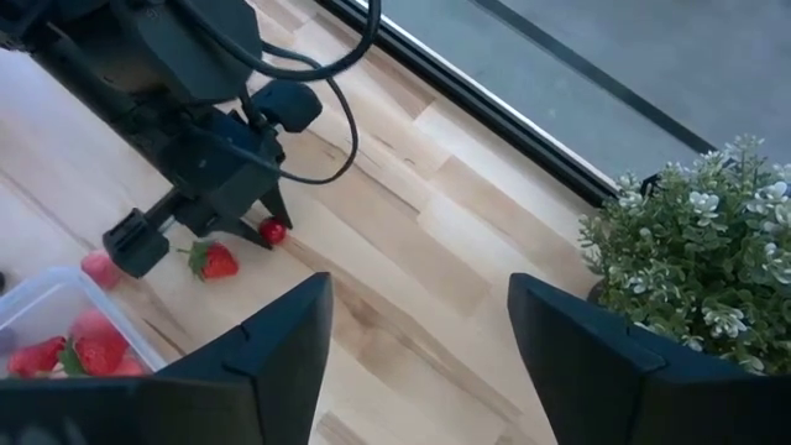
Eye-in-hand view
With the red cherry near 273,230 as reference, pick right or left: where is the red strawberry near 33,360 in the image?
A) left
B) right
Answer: A
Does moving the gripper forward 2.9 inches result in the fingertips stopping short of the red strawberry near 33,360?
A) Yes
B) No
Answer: A
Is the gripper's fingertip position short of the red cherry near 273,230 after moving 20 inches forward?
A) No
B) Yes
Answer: A
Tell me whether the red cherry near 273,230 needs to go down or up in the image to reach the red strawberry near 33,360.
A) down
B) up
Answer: A
